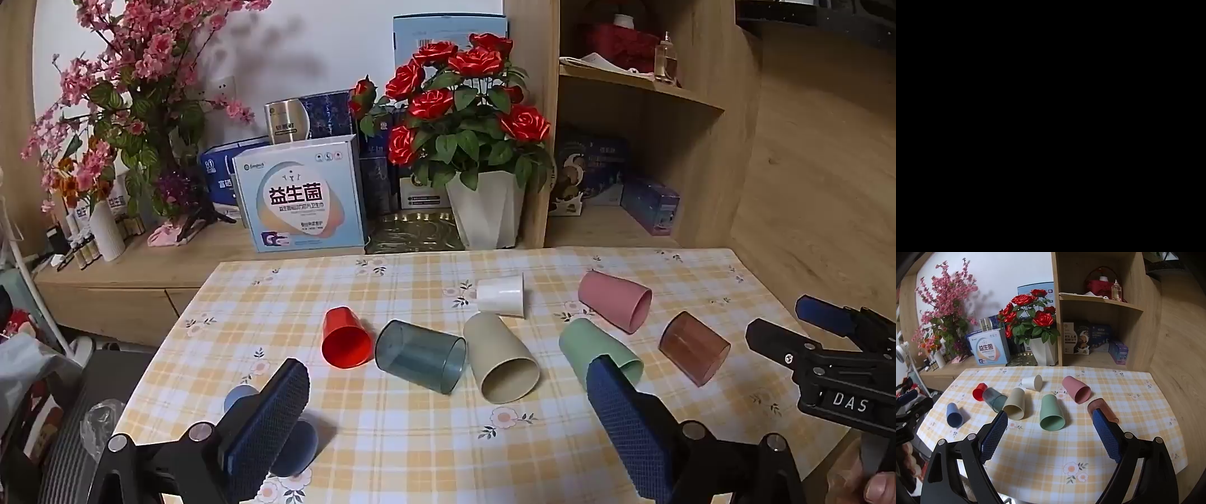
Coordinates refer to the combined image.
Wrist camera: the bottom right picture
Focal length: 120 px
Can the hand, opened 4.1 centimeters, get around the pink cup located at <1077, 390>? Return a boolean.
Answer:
False
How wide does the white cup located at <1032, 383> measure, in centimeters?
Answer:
roughly 5.5 centimeters
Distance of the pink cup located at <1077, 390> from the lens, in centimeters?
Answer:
Depth: 38.3 centimeters.
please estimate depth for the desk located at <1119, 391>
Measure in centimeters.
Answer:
44.5 centimeters, roughly.
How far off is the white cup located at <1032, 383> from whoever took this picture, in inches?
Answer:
It's 17.7 inches away.
